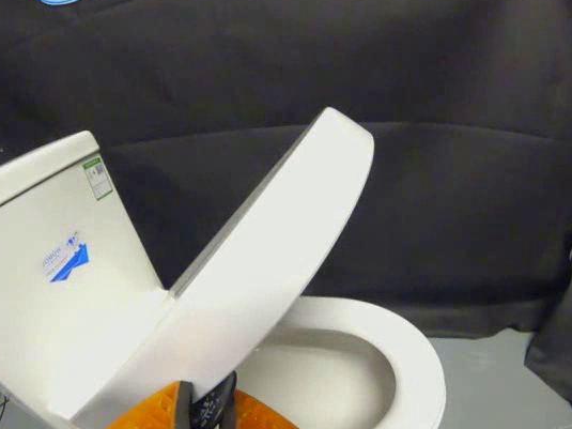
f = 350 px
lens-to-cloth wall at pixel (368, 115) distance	25 in.
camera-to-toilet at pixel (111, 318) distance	19 in.
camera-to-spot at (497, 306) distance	29 in.
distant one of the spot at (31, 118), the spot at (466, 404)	The spot at (31, 118).
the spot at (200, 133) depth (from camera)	29 in.
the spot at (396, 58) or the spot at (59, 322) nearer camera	The spot at (59, 322).
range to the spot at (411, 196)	28 in.
